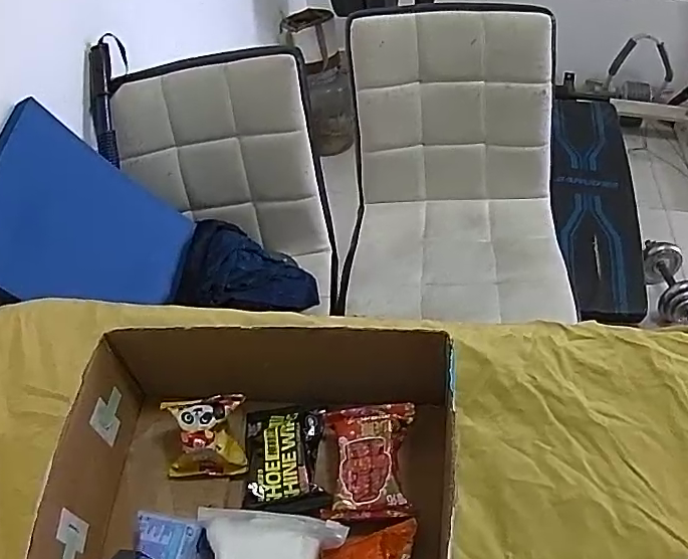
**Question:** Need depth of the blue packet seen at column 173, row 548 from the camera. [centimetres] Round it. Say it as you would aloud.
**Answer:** forty-seven centimetres

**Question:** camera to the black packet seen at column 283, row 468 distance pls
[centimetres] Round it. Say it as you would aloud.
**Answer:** fifty-four centimetres

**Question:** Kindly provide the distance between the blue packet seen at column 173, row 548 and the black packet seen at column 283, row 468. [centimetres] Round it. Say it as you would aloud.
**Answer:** twelve centimetres

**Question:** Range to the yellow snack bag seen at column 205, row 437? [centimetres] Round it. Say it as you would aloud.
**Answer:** fifty-four centimetres

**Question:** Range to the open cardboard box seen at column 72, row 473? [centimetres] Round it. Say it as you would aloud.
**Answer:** fifty centimetres

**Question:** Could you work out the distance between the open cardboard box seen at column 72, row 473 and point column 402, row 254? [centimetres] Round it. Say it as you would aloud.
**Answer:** eighty-one centimetres

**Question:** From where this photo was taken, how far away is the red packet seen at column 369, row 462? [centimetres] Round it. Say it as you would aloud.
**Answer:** fifty-one centimetres

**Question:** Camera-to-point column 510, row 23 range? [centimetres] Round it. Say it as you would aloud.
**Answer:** one hundred five centimetres

